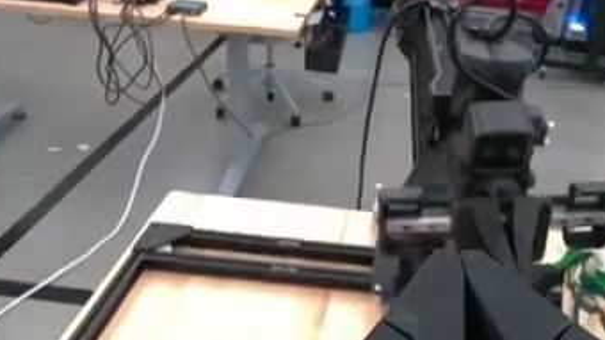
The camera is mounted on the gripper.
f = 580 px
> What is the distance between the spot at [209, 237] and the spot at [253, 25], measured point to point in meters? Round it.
1.3 m
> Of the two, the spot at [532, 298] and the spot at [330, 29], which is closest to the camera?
The spot at [532, 298]
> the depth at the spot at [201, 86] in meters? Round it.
3.5 m
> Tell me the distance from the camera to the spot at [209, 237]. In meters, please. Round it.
0.8 m
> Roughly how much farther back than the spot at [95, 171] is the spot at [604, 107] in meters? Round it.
0.7 m
